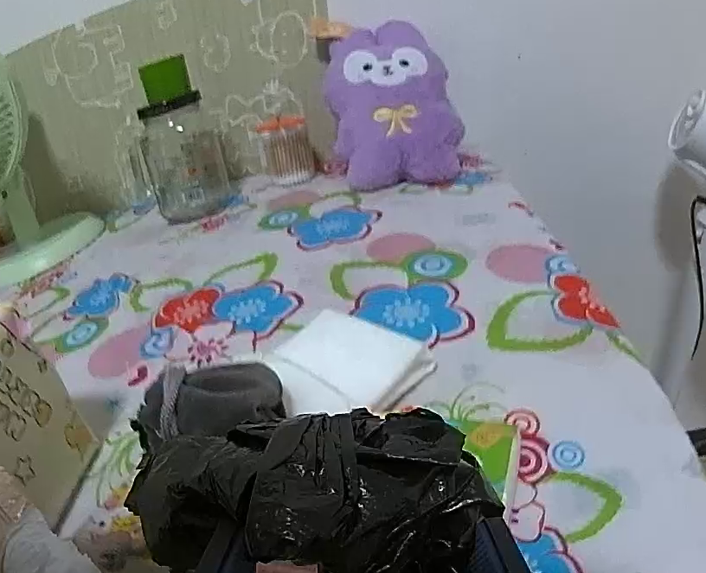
Tell me the distance from the camera to the folded white cloth at [358, 358].
a. 260 millimetres
b. 155 millimetres
a
How far away from the viewer does the purple plush at [393, 107] sit?
a. 882 millimetres
b. 538 millimetres
b
Of the green picture book at [492, 448] and the spot at pixel [168, 348], which lies nearer to the camera?
a. the spot at pixel [168, 348]
b. the green picture book at [492, 448]
b
Give the depth of the spot at pixel [41, 92] relative to the camera.
a. 1192 millimetres
b. 2262 millimetres
c. 628 millimetres
c
How far is the spot at pixel [132, 339] from me, looking through this camera?
a. 229 millimetres
b. 366 millimetres
b
